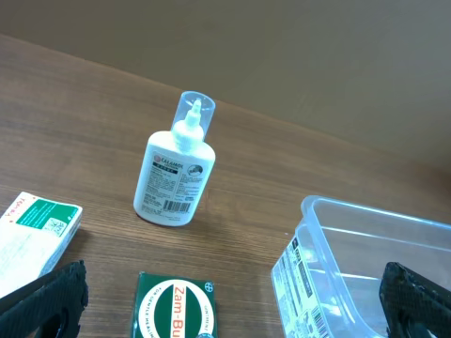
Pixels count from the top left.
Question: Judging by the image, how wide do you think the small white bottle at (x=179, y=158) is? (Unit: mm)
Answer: Close to 61 mm.

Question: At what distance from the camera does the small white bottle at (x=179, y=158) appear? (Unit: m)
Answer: Roughly 0.263 m.

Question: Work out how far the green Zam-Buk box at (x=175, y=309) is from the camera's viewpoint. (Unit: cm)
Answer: Roughly 22.2 cm from the viewpoint.

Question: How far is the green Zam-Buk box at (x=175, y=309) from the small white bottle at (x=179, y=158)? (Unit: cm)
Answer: Just about 11.9 cm.

